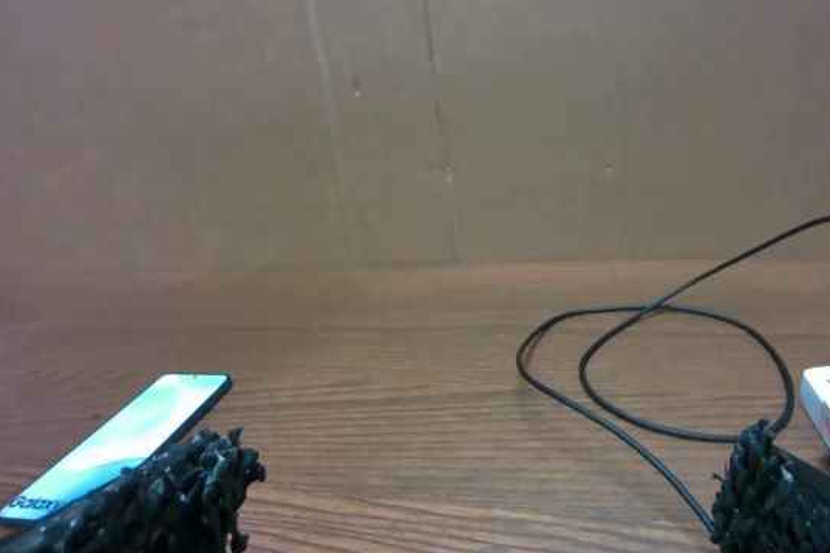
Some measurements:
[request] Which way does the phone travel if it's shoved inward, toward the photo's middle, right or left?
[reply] Right.
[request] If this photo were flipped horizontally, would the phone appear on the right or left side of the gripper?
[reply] Right.
